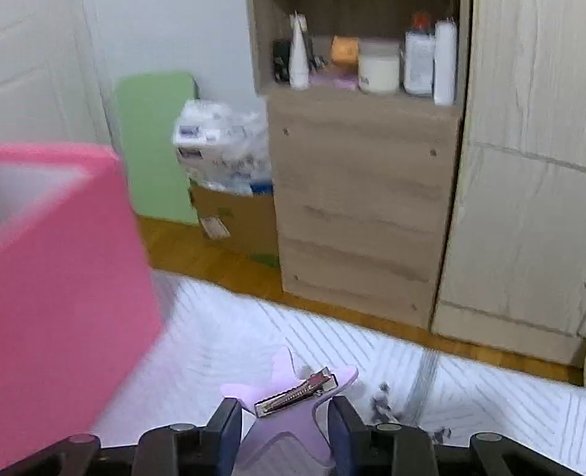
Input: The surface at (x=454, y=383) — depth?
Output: 213 mm
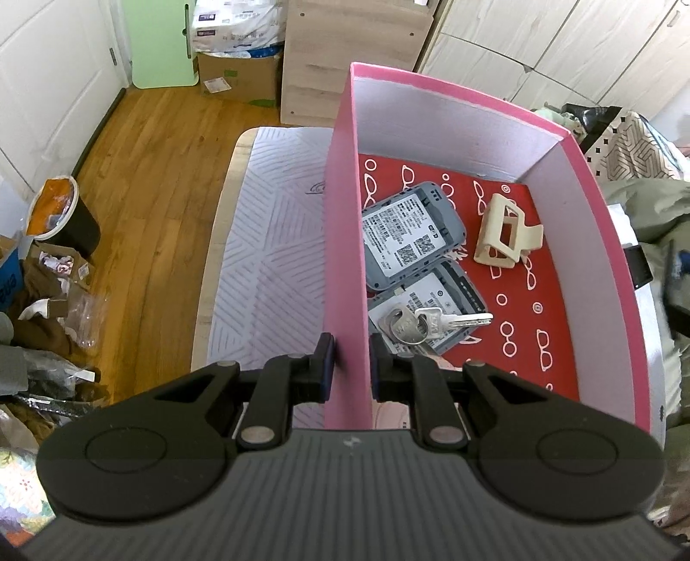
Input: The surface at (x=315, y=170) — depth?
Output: 244 mm
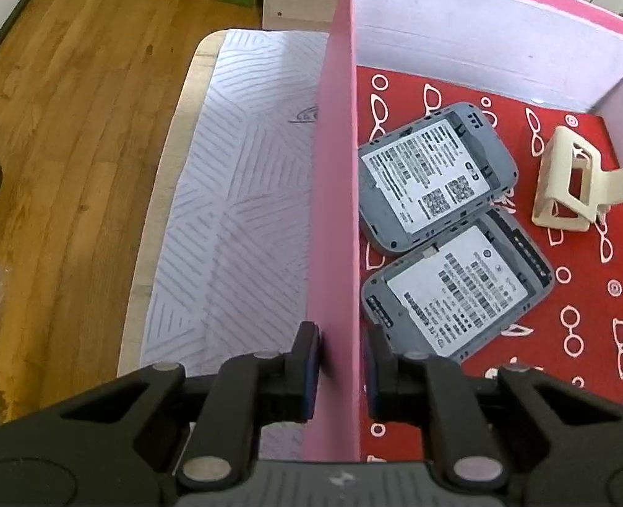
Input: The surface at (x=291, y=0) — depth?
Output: 1100 mm
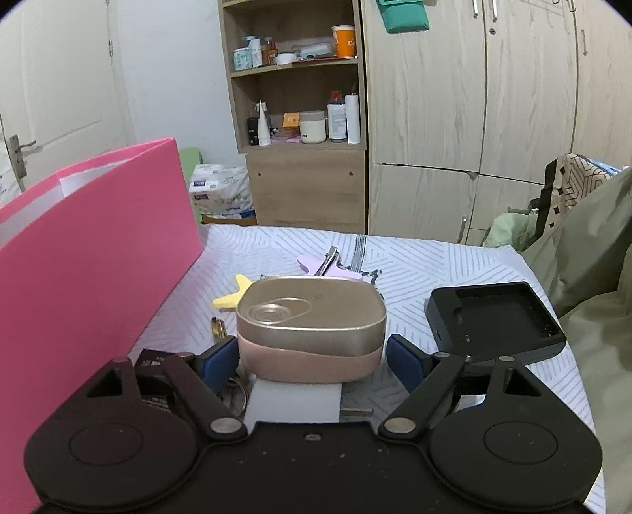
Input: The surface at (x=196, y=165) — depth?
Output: 1407 mm
